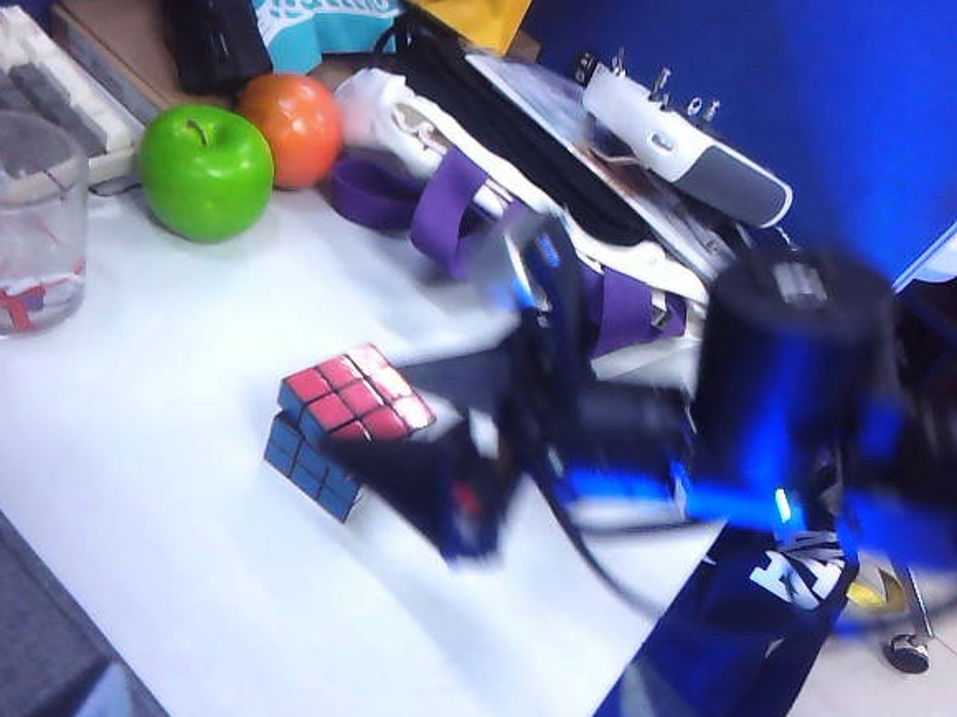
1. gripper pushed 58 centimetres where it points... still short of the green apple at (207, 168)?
No
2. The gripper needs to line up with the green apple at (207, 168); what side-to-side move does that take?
Left: 5.2 inches
